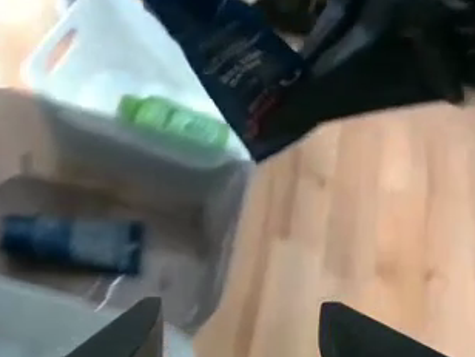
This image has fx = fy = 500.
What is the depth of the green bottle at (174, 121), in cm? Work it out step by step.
Actual span ≈ 9.9 cm
Endpoints: (122, 100), (226, 142)
Span in the image = √((226 - 122)² + (142 - 100)²) = 112 px
Distance = focal length × actual span / span in the image = 500 × 9.9 / 112 = 44.2 cm
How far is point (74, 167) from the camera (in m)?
0.400
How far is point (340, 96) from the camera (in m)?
0.210
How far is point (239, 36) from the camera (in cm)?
19.9
